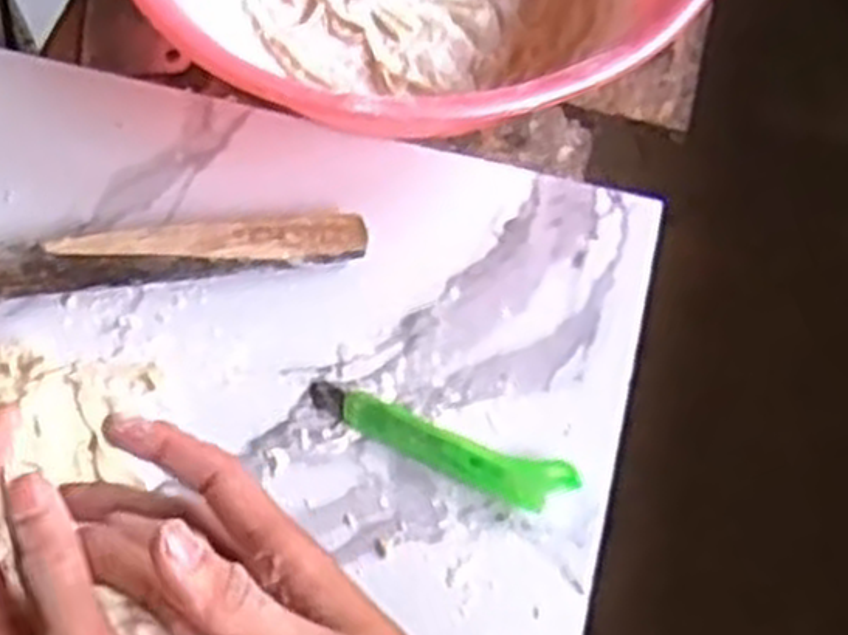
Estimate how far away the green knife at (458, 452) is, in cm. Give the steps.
Edges: (309, 396), (577, 489)
True size parallel to the image plane ~ 17.0 cm
Size in pixels = sqrt((577 - 309)**2 + (489 - 396)**2) = 284 px
Focal length ~ 1210 px
Distance from the camera = focal length * true size / size in pixels = 1210 * 17.0 / 284 = 72.4 cm
